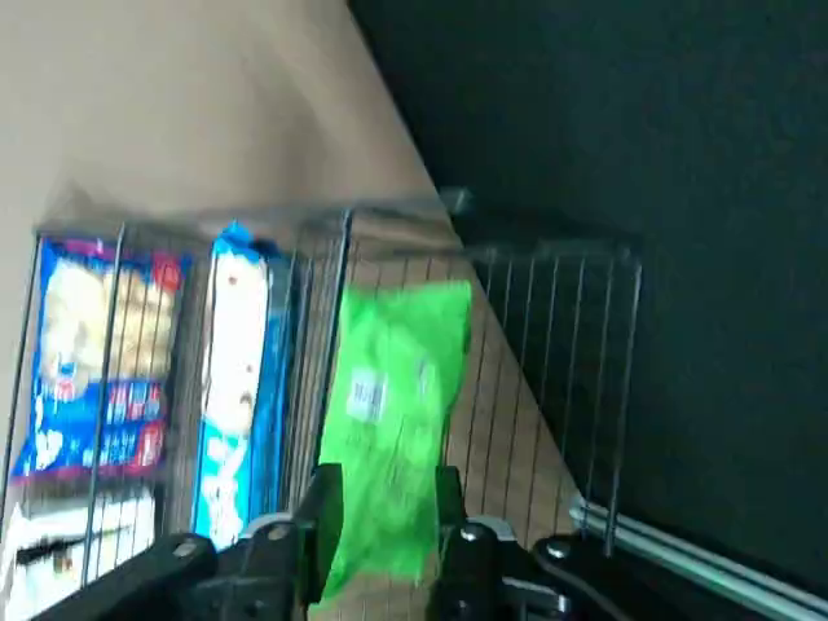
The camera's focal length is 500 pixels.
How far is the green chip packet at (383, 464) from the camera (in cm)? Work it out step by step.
Actual size ≈ 10.8 cm
Endpoints: (368, 572), (410, 286)
Size in the image = √((410 - 368)² + (572 - 286)²) = 289 px
Depth = focal length × actual size / size in the image = 500 × 10.8 / 289 = 18.7 cm
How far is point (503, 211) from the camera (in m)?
0.67
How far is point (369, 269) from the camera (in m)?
0.64
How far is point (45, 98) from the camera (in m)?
0.42
